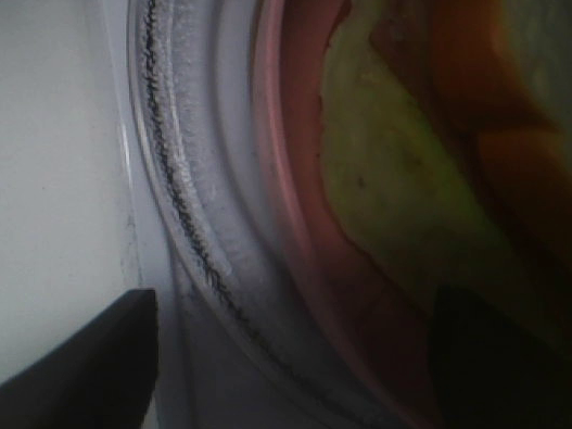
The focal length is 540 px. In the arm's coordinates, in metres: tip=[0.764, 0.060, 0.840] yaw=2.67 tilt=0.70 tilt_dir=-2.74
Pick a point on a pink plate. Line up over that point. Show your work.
Pink plate: pixel (294, 228)
Going straight down, the gripper lands at: (237, 316)
Gap right in the image ~ -0.002 m
Gap up in the image ~ 0.021 m
Image right, in the arm's axes = (cos(yaw), sin(yaw)) = (cos(2.67), sin(2.67)) = (-0.891, 0.454)
Image up, in the arm's axes = (-sin(yaw), cos(yaw)) = (-0.454, -0.891)
Move = gap right * image right + gap up * image up = -0.002 * (-0.891, 0.454) + 0.021 * (-0.454, -0.891) = (-0.008, -0.020) m
Target = tip + move = (0.764, 0.060) + (-0.008, -0.020) = (0.756, 0.040) m
Distance to move = sqrt((-0.008)**2 + (-0.020)**2) = 0.022 m
Already lined up (within 0.02 m)? 0.022 >= 0.02, so no
